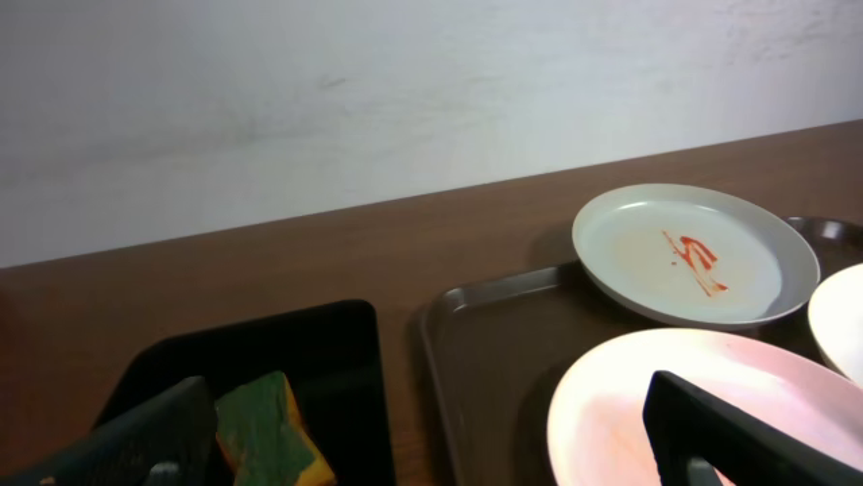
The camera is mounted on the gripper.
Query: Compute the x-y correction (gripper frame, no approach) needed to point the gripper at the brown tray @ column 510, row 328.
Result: Right by 0.064 meters, down by 0.148 meters
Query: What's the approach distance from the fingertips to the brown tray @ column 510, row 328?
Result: 0.221 meters
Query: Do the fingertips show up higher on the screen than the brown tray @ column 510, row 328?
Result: No
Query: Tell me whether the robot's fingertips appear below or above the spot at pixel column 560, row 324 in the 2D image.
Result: Below
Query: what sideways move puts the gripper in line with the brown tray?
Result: Right by 0.064 meters
